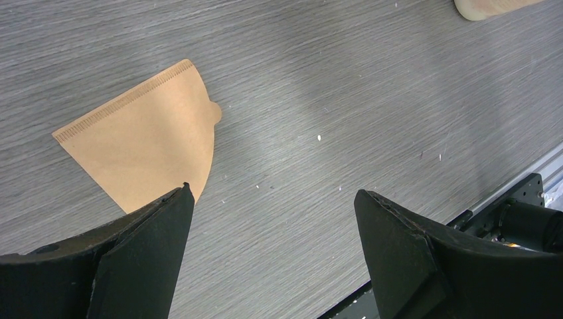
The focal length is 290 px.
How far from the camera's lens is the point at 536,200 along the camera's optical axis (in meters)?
0.461

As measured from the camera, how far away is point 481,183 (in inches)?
16.37

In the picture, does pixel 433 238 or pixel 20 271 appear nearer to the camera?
pixel 20 271

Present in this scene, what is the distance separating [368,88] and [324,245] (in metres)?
0.179

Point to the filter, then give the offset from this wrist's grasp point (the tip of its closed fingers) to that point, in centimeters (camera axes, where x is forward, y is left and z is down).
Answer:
(146,143), offset (8.0, 10.5, -3.2)

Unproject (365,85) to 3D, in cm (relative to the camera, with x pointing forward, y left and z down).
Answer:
(31.1, -9.1, -8.1)

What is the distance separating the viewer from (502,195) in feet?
1.433

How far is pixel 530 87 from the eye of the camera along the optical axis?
439 mm

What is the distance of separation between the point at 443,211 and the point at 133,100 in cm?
39.4

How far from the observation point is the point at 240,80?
0.837 ft

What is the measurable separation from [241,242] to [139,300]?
7.33 inches

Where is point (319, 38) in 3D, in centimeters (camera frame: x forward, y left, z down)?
(28.2, -3.8, -12.0)

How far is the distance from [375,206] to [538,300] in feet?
0.232

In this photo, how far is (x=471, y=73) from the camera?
0.379 meters

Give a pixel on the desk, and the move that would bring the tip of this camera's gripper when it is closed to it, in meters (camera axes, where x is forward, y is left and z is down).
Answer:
[372, 100], offset (0.168, -0.103, -0.085)

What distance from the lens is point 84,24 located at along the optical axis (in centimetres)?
20.4

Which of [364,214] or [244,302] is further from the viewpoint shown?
[244,302]

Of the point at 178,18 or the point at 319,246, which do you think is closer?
the point at 178,18

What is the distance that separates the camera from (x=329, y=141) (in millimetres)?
301
